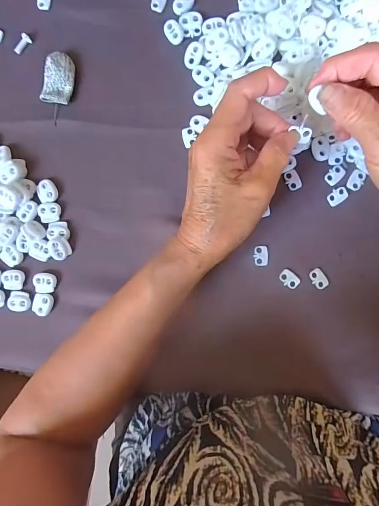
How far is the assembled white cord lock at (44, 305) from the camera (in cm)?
31.3
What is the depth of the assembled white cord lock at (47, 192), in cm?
31.6
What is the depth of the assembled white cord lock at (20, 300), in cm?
31.2
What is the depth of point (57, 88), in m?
0.306
